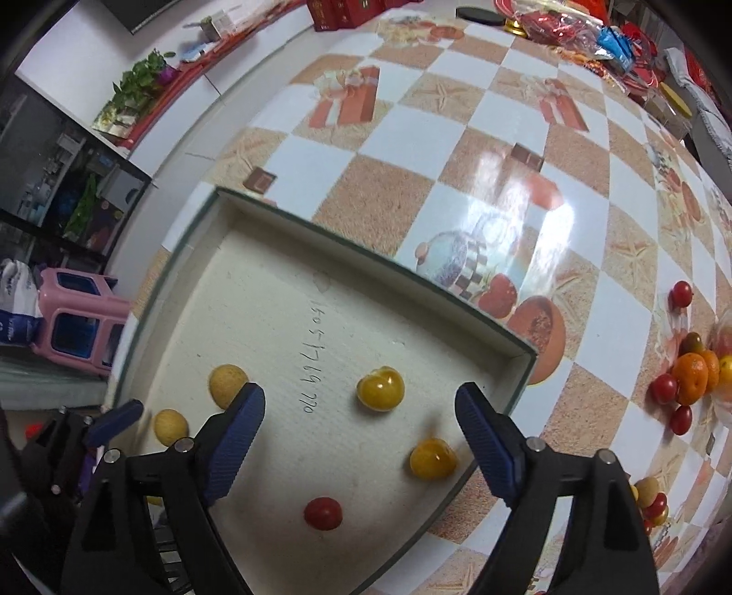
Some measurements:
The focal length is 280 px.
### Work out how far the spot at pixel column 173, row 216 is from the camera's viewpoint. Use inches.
37.6 in

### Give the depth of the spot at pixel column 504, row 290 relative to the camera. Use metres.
0.145 m

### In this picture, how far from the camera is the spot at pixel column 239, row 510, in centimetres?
14.4 cm

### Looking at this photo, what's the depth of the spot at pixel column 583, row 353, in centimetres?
12.8 cm

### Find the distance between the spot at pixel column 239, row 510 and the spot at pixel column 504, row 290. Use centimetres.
22.1 cm

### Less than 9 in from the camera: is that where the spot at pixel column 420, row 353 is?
yep

